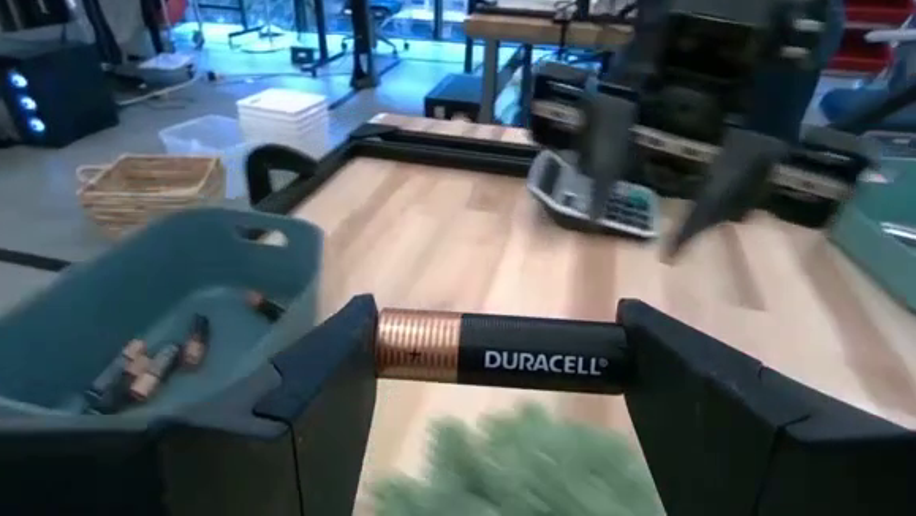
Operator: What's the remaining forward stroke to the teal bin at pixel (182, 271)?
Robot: Depth-wise, along the approach, the teal bin at pixel (182, 271) lies in front of the fingers by 29.0 cm.
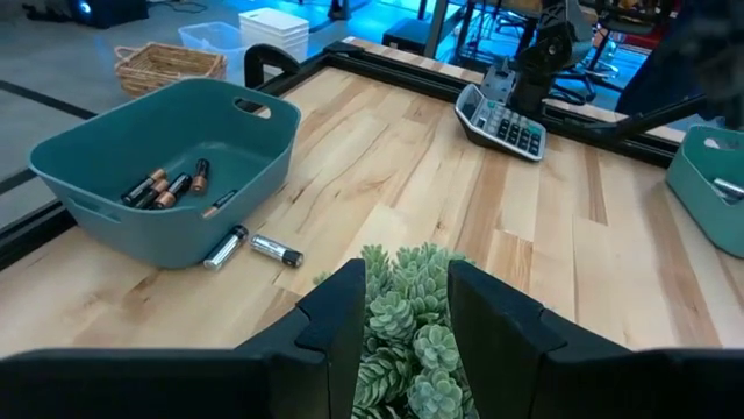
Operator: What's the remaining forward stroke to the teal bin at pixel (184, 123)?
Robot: Depth-wise, along the approach, the teal bin at pixel (184, 123) lies in front of the fingers by 32.7 cm.
